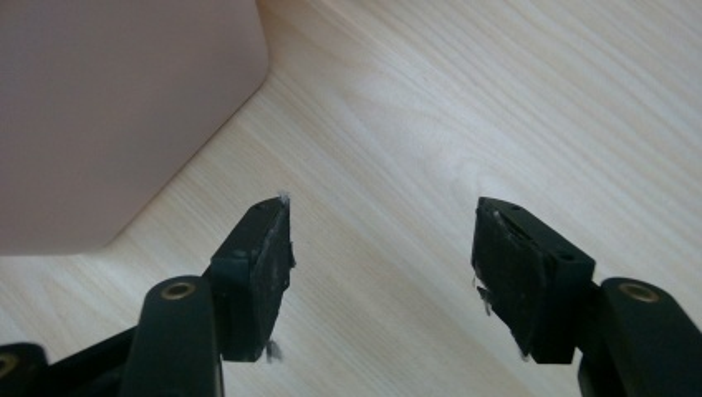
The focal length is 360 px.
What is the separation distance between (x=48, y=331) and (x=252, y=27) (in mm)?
178

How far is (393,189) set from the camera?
0.637 feet

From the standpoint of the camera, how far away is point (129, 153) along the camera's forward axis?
147 mm

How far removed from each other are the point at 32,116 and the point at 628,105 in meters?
0.28

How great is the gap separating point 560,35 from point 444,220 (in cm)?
13.5

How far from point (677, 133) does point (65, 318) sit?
0.35 m

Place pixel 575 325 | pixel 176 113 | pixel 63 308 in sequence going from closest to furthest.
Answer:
pixel 575 325, pixel 176 113, pixel 63 308

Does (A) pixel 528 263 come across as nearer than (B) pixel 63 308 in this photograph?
Yes

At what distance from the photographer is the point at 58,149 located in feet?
0.39

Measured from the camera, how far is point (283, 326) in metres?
0.18

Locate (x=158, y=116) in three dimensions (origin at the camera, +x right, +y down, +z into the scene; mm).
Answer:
(-78, -34, 145)

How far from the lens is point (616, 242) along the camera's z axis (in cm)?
19.5

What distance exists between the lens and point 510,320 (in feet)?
0.27

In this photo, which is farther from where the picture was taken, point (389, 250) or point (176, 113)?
point (389, 250)

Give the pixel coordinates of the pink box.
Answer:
[125,116]

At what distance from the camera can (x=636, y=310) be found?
0.200ft

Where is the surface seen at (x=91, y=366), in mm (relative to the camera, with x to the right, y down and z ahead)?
(-44, 28, 61)

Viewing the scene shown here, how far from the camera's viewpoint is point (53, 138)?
113 mm
